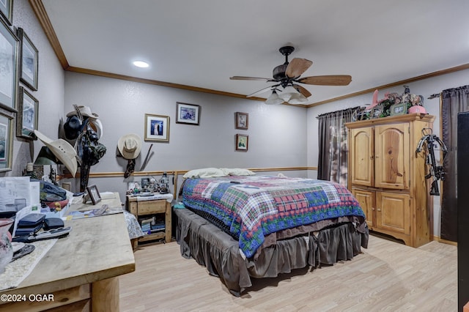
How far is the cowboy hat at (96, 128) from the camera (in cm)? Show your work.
Opposite edges: (90, 120), (101, 137)
Physical size: about 28.7 cm
Size in pixels = sqrt((101 - 90)^2 + (137 - 120)^2) = 20 px
Focal length: about 230 px
Depth = focal length * physical size / size in pixels = 230 * 28.7 / 20 = 330.1 cm
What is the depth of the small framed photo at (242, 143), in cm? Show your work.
Opposite edges: (242, 134), (242, 151)
Physical size: about 34.5 cm
Size in pixels = 151 - 134 = 17 px
Depth = focal length * physical size / size in pixels = 230 * 34.5 / 17 = 466.8 cm
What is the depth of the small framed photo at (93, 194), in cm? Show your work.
Opposite edges: (90, 185), (97, 203)
Physical size: about 18.0 cm
Size in pixels = sqrt((97 - 90)^2 + (203 - 185)^2) = 19 px
Depth = focal length * physical size / size in pixels = 230 * 18.0 / 19 = 217.9 cm
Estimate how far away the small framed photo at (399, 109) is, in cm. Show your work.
Opposite edges: (389, 110), (408, 107)
Physical size: about 27.8 cm
Size in pixels = sqrt((408 - 389)^2 + (110 - 107)^2) = 19 px
Depth = focal length * physical size / size in pixels = 230 * 27.8 / 19 = 336.5 cm
